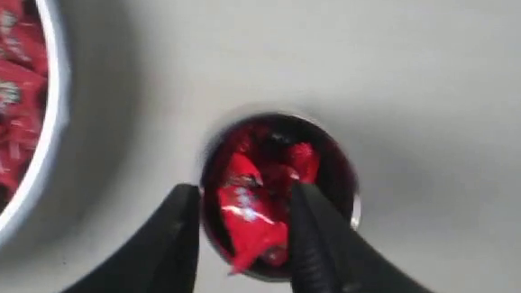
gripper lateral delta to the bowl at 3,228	0.11 m to the left
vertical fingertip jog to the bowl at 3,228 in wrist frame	0.06 m down
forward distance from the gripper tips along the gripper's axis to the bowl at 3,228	0.08 m
